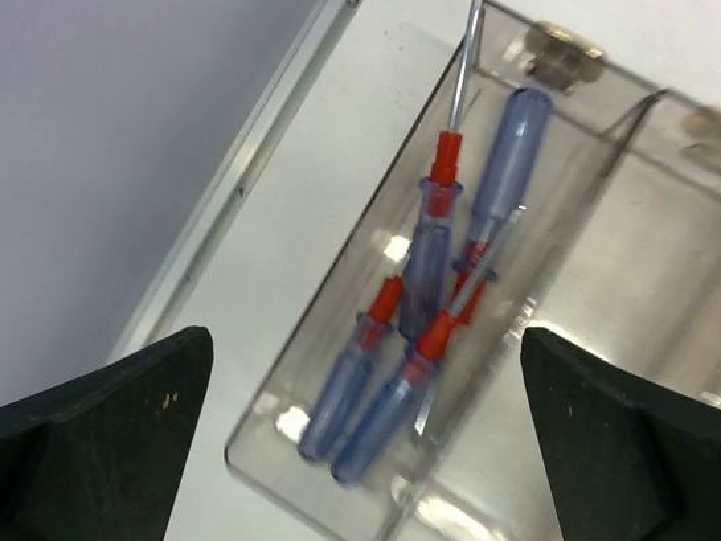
depth diff the blue-handled screwdrivers near 424,274 - point 164,363 (cm): 12.7
Euclidean the blue-handled screwdrivers near 424,274–point 69,80 (cm): 17.1
real distance point 705,9 to point 78,400 (cm): 31.5
viewer distance to point 705,9 (cm): 25.2
point 262,349 camera depth (cm): 28.7
farther target (point 78,400, point 69,80): point 69,80
